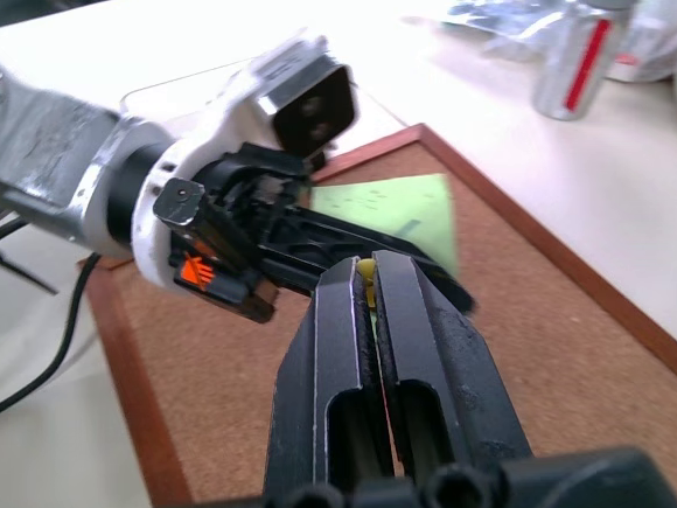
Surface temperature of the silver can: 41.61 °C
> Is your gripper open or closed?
Your gripper is nearly closed, with its fingers pinched around a small yellow object.
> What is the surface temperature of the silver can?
41.61 °C
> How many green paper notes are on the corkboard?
There is one green note on the corkboard.
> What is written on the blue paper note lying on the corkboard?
The note is green, not blue.
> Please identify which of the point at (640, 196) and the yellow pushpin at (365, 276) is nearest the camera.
the yellow pushpin at (365, 276)
